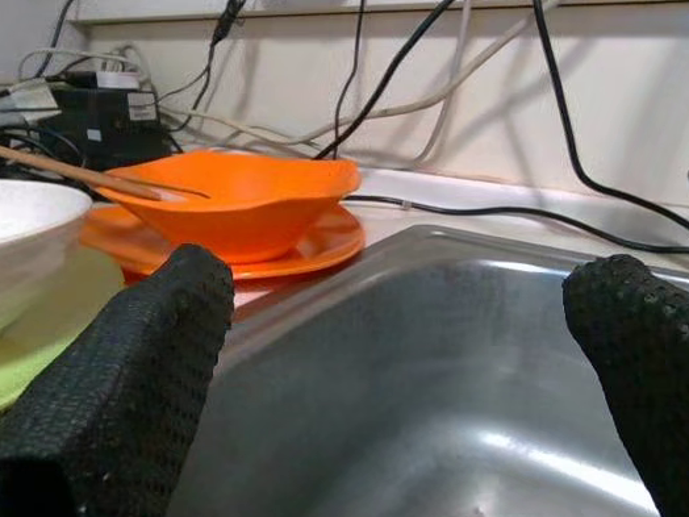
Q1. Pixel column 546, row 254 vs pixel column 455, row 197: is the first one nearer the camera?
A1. yes

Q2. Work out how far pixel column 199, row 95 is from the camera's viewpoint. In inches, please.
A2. 28.3 in

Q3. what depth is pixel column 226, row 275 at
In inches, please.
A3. 3.9 in

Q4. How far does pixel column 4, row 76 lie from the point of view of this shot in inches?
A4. 29.7 in

